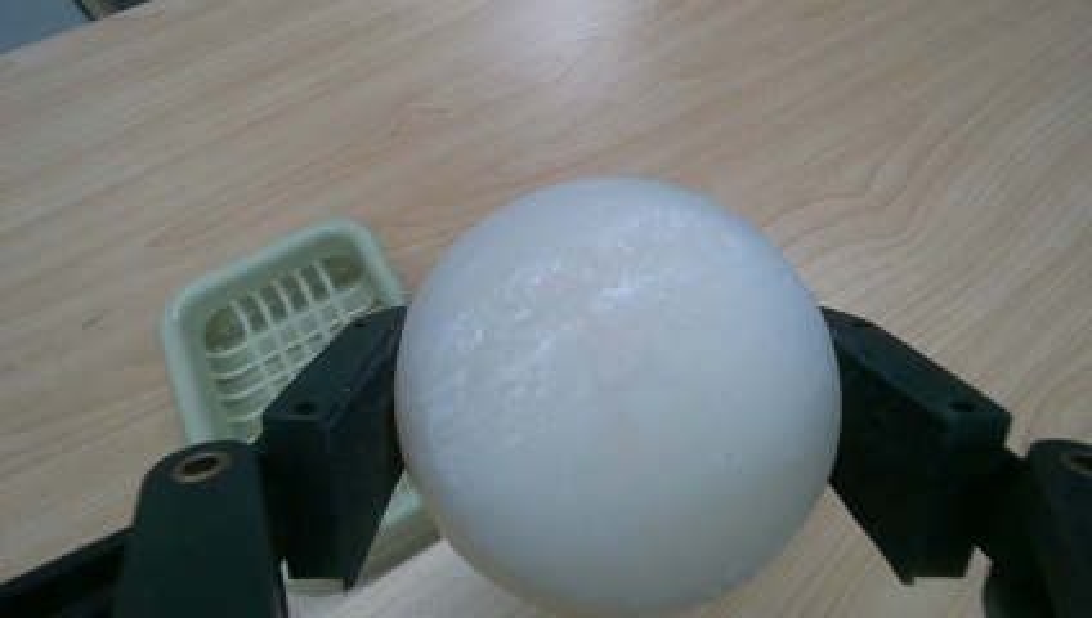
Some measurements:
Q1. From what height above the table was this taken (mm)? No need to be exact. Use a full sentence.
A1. The lens's height over the table is 212 millimeters.

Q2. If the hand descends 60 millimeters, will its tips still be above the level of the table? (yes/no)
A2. Yes.

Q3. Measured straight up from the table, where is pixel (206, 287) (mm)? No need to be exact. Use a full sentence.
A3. Measured up from the table, pixel (206, 287) is at 30 millimeters.

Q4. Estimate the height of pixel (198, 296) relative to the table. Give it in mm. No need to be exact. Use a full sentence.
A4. Pixel (198, 296) is 30 millimeters above the table.

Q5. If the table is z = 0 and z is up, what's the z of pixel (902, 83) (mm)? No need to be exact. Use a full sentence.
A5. Relative to the table, the height of pixel (902, 83) is 0 millimeters.

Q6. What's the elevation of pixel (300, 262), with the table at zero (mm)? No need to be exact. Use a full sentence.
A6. Pixel (300, 262) is 24 millimeters above the table.

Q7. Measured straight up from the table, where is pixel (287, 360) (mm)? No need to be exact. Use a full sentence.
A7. Pixel (287, 360) is 16 millimeters above the table.

